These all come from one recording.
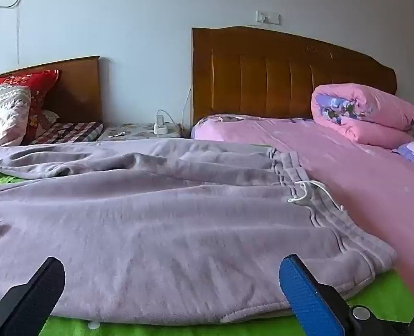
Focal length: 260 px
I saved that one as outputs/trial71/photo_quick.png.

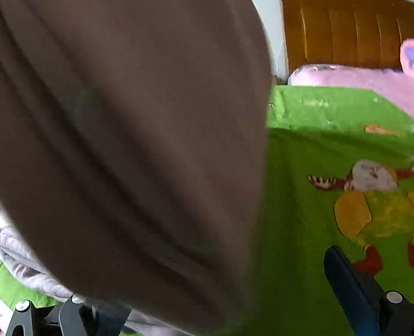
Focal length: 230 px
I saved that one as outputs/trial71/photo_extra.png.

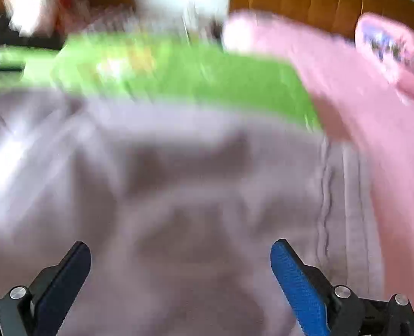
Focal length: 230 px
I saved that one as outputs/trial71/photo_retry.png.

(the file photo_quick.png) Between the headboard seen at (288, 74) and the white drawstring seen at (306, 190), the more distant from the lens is the headboard.
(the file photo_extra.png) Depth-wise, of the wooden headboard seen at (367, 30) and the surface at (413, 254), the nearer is the surface at (413, 254).
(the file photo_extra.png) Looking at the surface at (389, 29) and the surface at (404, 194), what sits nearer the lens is the surface at (404, 194).
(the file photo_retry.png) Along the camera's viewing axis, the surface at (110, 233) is seventeen centimetres out.
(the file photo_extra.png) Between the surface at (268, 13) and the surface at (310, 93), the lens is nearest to the surface at (310, 93).
